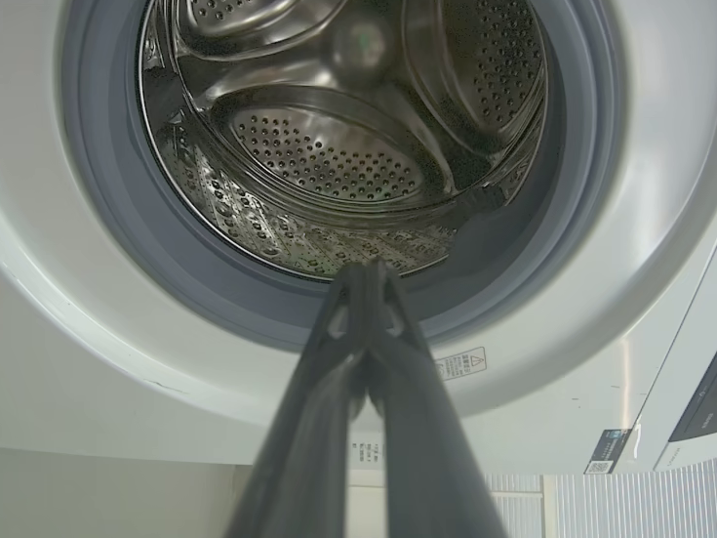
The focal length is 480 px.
point (270, 288) depth from viewpoint (centimetres): 41.3
point (185, 215) depth (centimetres): 40.9
range to point (80, 0) (centimetres): 26.0
est. distance point (89, 129) to point (588, 171) (centimetres): 31.7
more remote of point (588, 171) and point (601, 307): point (601, 307)
